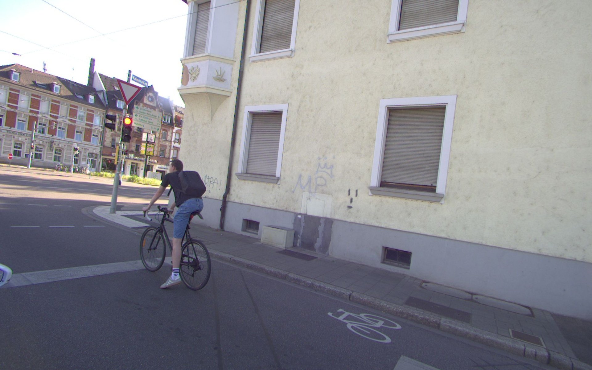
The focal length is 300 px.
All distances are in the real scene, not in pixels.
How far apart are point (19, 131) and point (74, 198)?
150ft

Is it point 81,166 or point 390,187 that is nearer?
point 390,187

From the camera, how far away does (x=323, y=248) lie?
7267 millimetres

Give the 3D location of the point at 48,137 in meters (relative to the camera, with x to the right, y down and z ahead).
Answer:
(-38.93, -8.36, 47.64)

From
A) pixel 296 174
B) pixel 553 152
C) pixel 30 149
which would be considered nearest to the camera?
pixel 553 152

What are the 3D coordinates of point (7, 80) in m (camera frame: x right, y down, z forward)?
(-41.17, -15.45, 43.17)

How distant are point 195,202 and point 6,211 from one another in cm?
737

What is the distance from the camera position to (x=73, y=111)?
5028 centimetres

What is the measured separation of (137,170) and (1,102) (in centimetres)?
2202

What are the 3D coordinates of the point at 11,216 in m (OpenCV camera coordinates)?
(-7.17, 0.56, 7.62)

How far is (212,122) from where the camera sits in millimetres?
9609

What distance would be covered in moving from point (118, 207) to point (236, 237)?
6.46m

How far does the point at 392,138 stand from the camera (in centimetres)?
682

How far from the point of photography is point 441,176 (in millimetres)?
6106

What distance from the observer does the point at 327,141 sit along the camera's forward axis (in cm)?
747

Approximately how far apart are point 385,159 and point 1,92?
5807cm

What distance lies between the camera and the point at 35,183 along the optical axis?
55.9ft

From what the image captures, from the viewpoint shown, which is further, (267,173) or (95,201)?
(95,201)

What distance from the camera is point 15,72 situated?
1729 inches

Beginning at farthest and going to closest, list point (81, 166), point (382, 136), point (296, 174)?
1. point (81, 166)
2. point (296, 174)
3. point (382, 136)

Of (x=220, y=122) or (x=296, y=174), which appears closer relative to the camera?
(x=296, y=174)

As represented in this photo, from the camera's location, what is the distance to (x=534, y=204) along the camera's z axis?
5.32 metres

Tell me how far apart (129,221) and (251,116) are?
15.7ft
